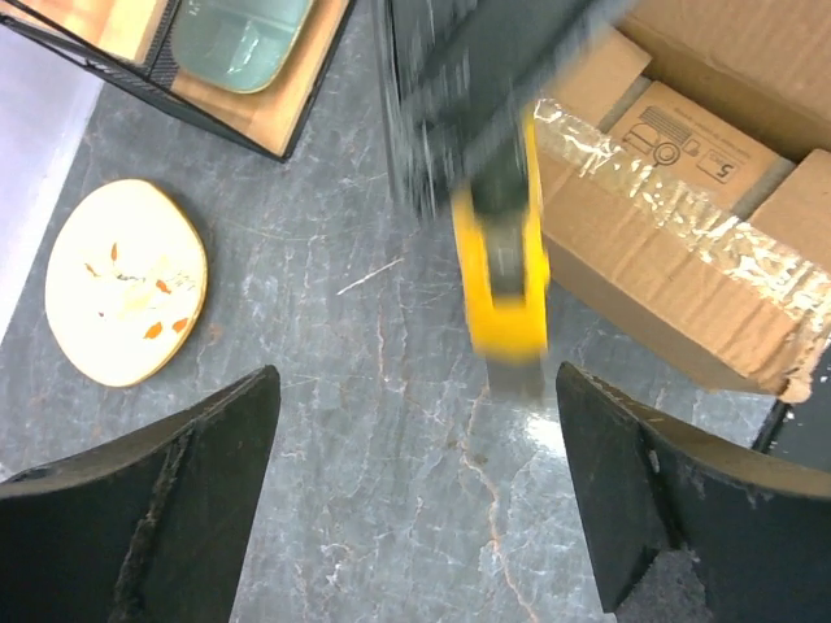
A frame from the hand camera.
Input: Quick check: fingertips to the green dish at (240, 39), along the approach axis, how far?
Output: 16.1 inches
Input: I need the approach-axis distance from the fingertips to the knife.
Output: 0.5 inches
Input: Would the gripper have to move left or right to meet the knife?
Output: Right
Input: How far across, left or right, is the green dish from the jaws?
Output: Left 6.5 inches
